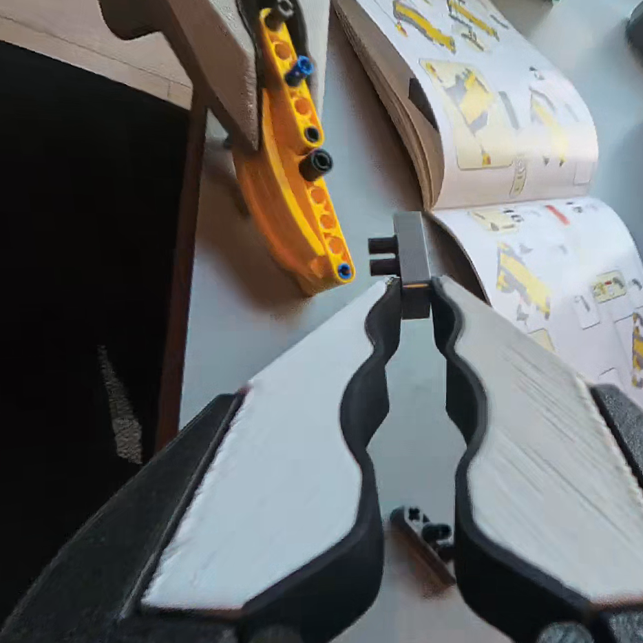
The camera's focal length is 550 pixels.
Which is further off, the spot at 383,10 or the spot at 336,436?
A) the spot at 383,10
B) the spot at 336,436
A
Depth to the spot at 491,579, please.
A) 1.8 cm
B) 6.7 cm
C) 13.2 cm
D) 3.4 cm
B
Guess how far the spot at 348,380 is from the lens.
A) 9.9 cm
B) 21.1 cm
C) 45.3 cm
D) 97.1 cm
A
